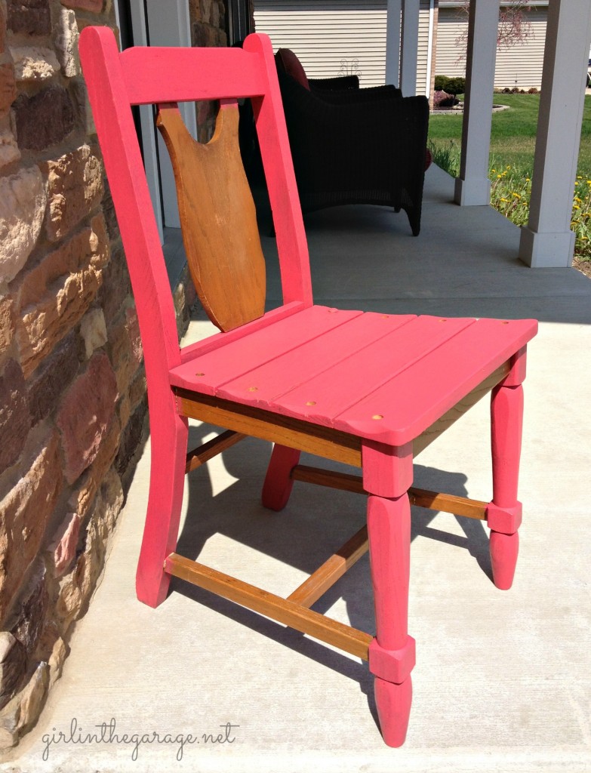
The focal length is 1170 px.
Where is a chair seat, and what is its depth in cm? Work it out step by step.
Pixel: (355, 368)
Edges: (170, 377), (525, 343)
Apparent size = √((525 − 170)² + (377 − 343)²) = 357 px
Actual size ≈ 52.1 cm
Depth = focal length × actual size ÷ apparent size = 1170 × 52.1 ÷ 357 = 170.7 cm
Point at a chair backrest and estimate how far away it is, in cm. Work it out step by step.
Pixel: (197, 179)
Edges: (163, 49), (234, 327)
Apparent size = √((234 − 163)² + (327 − 49)²) = 287 px
Actual size ≈ 44.5 cm
Depth = focal length × actual size ÷ apparent size = 1170 × 44.5 ÷ 287 = 181.4 cm
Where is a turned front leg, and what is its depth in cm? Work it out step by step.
Pixel: (391, 584)
Edges: (386, 448), (395, 744)
Apparent size = √((395 − 386)² + (744 − 448)²) = 296 px
Actual size ≈ 40.1 cm
Depth = focal length × actual size ÷ apparent size = 1170 × 40.1 ÷ 296 = 158.5 cm
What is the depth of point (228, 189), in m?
1.88
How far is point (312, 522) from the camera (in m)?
2.18
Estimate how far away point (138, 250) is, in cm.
170.1
